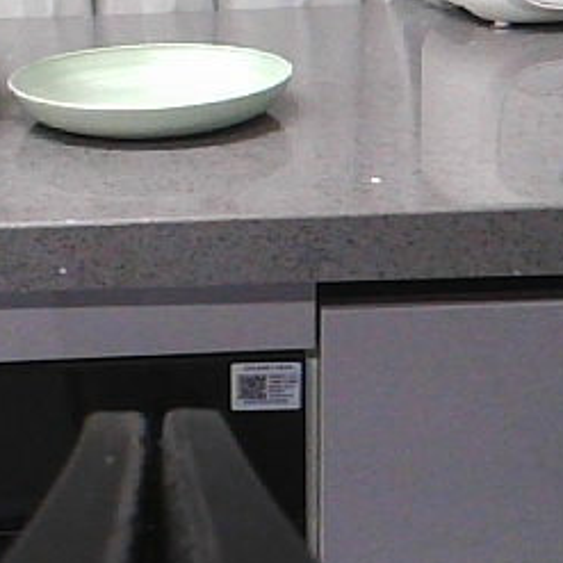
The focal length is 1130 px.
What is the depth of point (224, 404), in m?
0.665
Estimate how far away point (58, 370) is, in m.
0.655
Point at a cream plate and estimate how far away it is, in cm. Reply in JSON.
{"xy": [144, 90], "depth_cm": 82.2}
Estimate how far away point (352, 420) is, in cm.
64.2
